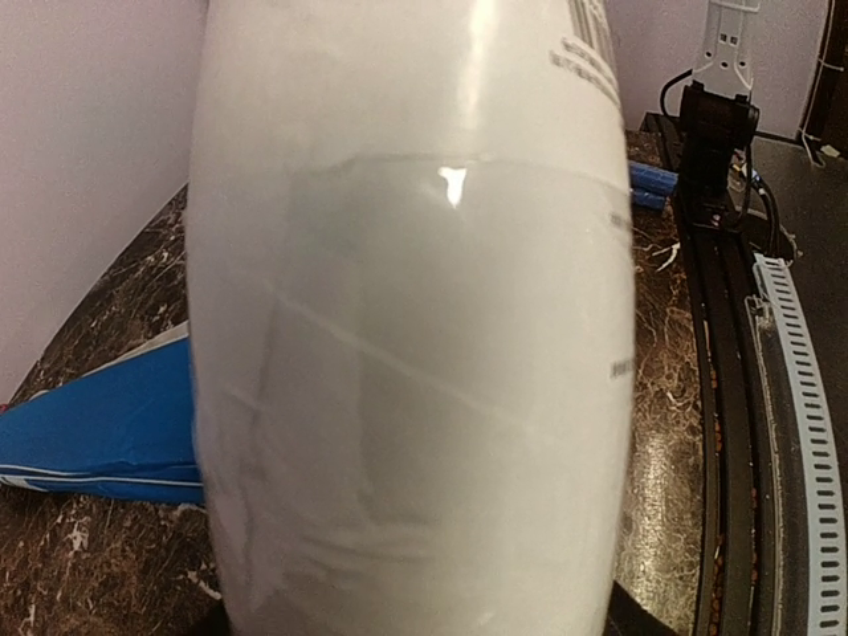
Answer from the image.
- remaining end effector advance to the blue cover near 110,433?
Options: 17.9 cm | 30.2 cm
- 17.9 cm
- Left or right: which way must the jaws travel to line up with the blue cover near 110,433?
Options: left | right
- left
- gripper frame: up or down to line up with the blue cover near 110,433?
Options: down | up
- down
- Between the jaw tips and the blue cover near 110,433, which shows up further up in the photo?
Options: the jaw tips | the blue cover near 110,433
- the blue cover near 110,433
